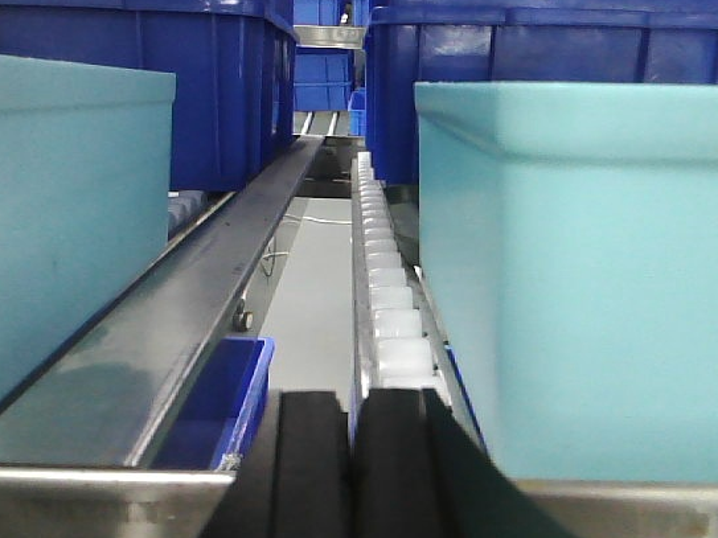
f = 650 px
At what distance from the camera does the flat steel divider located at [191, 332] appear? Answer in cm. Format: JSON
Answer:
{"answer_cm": 28.8}
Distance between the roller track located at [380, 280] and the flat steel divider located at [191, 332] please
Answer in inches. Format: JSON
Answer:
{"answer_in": 5.6}
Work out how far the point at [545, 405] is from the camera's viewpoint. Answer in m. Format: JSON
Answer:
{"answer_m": 0.200}
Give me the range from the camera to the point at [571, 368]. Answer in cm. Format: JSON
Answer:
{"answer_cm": 19.5}
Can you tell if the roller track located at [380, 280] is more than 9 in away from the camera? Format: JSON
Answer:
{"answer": true}
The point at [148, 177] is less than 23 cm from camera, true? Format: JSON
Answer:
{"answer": false}
